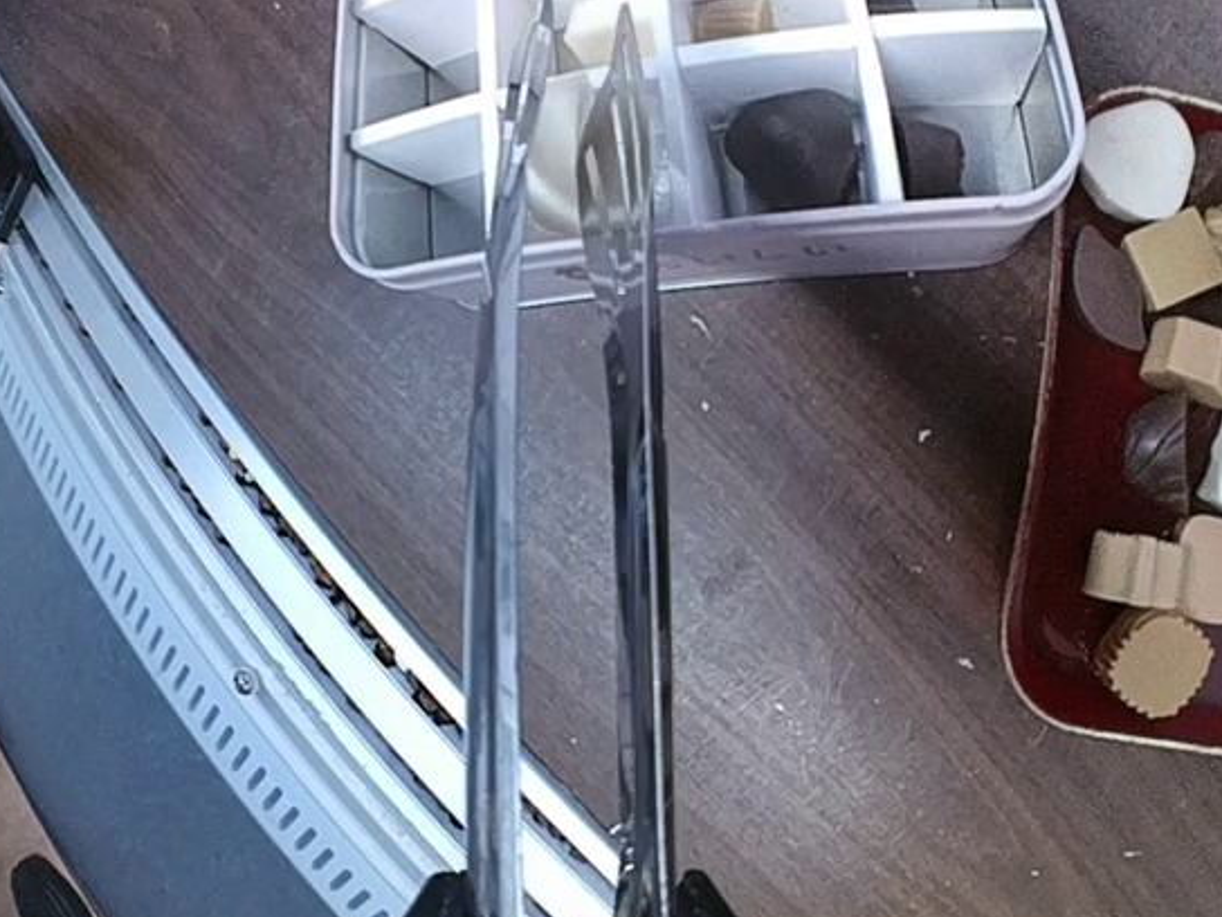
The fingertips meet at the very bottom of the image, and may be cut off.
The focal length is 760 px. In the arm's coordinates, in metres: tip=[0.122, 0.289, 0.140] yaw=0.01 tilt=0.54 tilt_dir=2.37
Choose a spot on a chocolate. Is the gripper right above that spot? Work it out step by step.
Chocolate: at (1101, 277)
Going straight down, the gripper lands at: (569, 903)
Gap right in the picture ~ 0.099 m
Gap up in the picture ~ 0.103 m
Picture right, in the arm's axes = (cos(yaw), sin(yaw)) = (cos(0.01), sin(0.01)) = (1.000, 0.010)
Picture up, in the arm's axes = (-sin(yaw), cos(yaw)) = (-0.010, 1.000)
Move = gap right * picture right + gap up * picture up = 0.099 * (1.000, 0.010) + 0.103 * (-0.010, 1.000) = (0.098, 0.104) m
New position = tip + move = (0.122, 0.289) + (0.098, 0.104) = (0.220, 0.393) m
Length of the move = sqrt(0.098**2 + 0.104**2) = 0.143 m
Lined up (within 0.02 m)? 0.143 >= 0.02, so no
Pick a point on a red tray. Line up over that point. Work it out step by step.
Red tray: at (1052, 625)
Going straight down, the gripper lands at: (569, 903)
Gap right in the picture ~ 0.088 m
Gap up in the picture ~ 0.013 m
Picture right, in the arm's axes = (cos(yaw), sin(yaw)) = (cos(0.01), sin(0.01)) = (1.000, 0.010)
Picture up, in the arm's axes = (-sin(yaw), cos(yaw)) = (-0.010, 1.000)
Move = gap right * picture right + gap up * picture up = 0.088 * (1.000, 0.010) + 0.013 * (-0.010, 1.000) = (0.088, 0.014) m
New position = tip + move = (0.122, 0.289) + (0.088, 0.014) = (0.210, 0.303) m
Length of the move = sqrt(0.088**2 + 0.014**2) = 0.089 m
Lined up to begin with (within 0.02 m)? 0.089 >= 0.02, so no
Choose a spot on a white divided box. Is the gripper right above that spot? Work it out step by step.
White divided box: at (962, 50)
Going straight down, the gripper lands at: (569, 903)
Gap right in the picture ~ 0.066 m
Gap up in the picture ~ 0.151 m
Picture right, in the arm's axes = (cos(yaw), sin(yaw)) = (cos(0.01), sin(0.01)) = (1.000, 0.010)
Picture up, in the arm's axes = (-sin(yaw), cos(yaw)) = (-0.010, 1.000)
Move = gap right * picture right + gap up * picture up = 0.066 * (1.000, 0.010) + 0.151 * (-0.010, 1.000) = (0.064, 0.152) m
New position = tip + move = (0.122, 0.289) + (0.064, 0.152) = (0.186, 0.441) m
Length of the move = sqrt(0.064**2 + 0.152**2) = 0.165 m
Lined up (within 0.02 m)? 0.165 >= 0.02, so no
